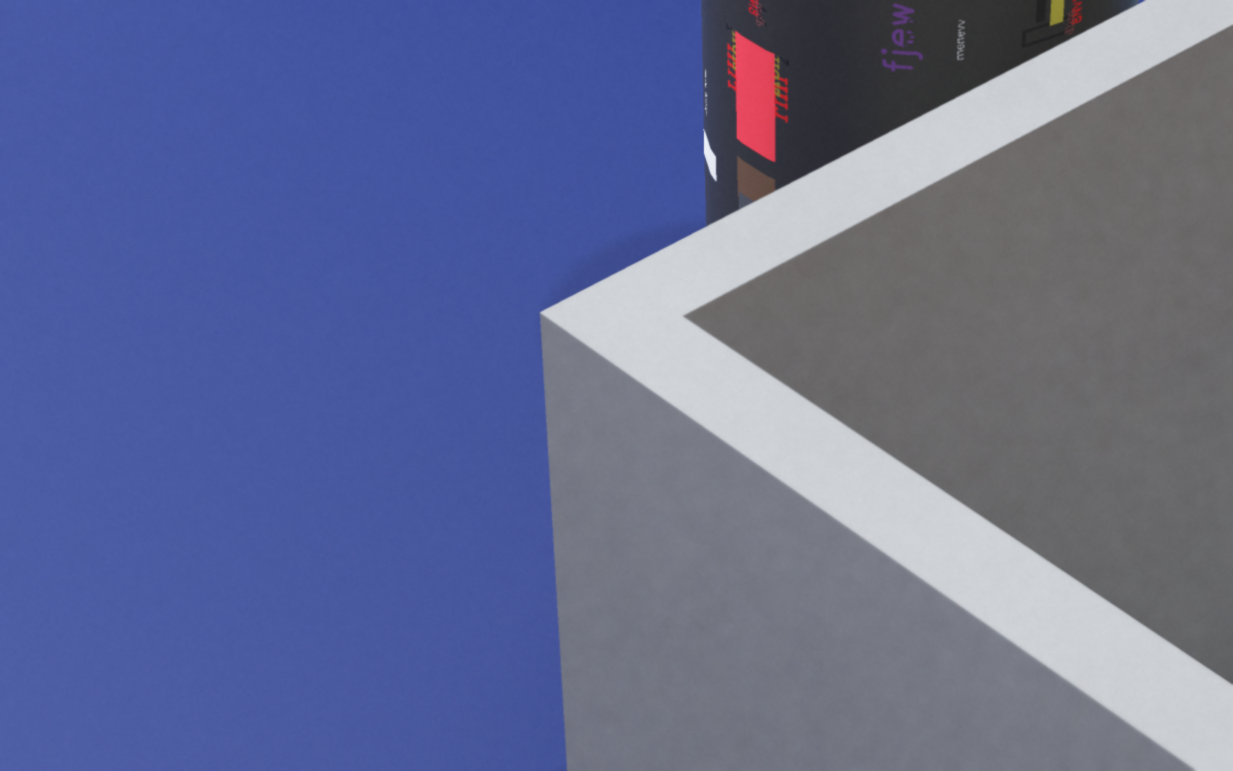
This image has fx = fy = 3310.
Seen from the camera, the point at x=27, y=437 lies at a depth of 0.539 m.
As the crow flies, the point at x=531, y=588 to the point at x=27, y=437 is 0.092 m.
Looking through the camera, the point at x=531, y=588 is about 0.505 m away.
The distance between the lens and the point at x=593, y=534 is 0.370 m.
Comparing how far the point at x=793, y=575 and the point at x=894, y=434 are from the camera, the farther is the point at x=894, y=434.
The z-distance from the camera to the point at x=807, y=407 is 0.344 m.
